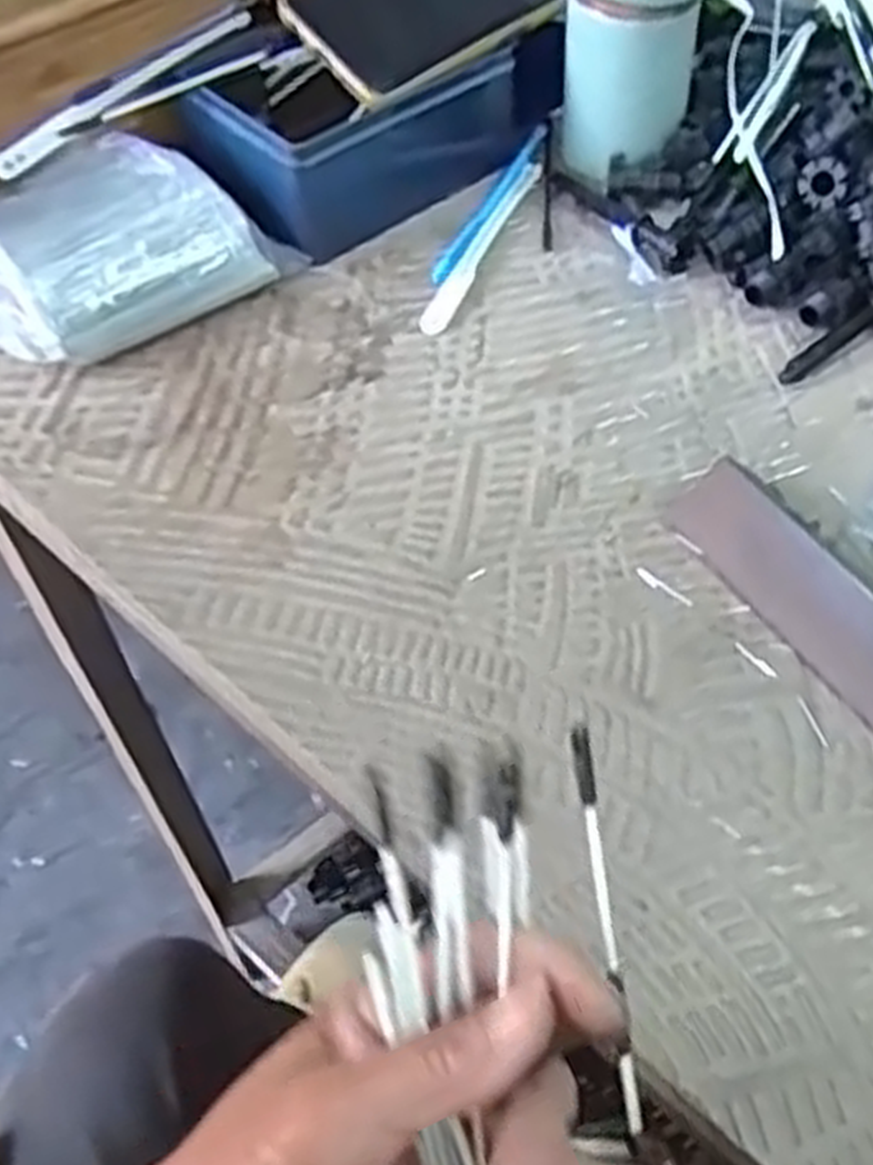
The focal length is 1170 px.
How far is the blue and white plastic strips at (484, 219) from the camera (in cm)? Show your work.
Endpoints: (545, 125), (420, 330)
Actual size: about 11.9 cm
Size in pixels = sqrt((545 - 420)^2 + (330 - 125)^2) = 240 px
Distance = focal length * actual size / size in pixels = 1170 * 11.9 / 240 = 58.0 cm
